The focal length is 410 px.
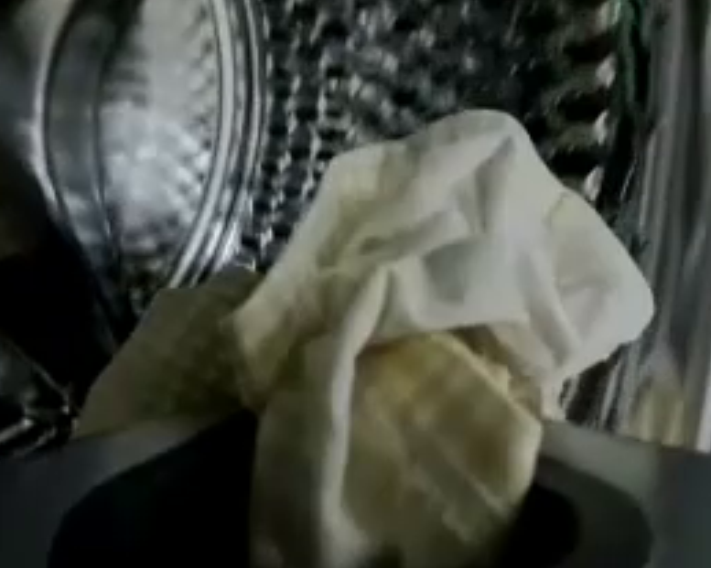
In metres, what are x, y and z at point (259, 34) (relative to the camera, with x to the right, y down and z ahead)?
(-0.085, -0.218, 0.315)

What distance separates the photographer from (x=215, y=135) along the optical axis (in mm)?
340

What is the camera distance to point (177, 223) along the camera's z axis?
34.8 centimetres

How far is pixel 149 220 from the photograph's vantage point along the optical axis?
330mm

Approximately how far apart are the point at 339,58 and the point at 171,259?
0.745ft

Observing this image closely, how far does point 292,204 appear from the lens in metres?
0.342

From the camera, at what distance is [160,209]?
334 millimetres

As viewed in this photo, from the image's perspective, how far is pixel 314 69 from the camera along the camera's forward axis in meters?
0.310

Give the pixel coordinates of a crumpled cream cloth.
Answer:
(429,311)

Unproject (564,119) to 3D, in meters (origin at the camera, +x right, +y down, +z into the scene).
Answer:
(0.131, -0.097, 0.228)

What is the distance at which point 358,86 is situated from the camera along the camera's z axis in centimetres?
29.4

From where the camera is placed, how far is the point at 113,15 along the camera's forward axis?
237 millimetres
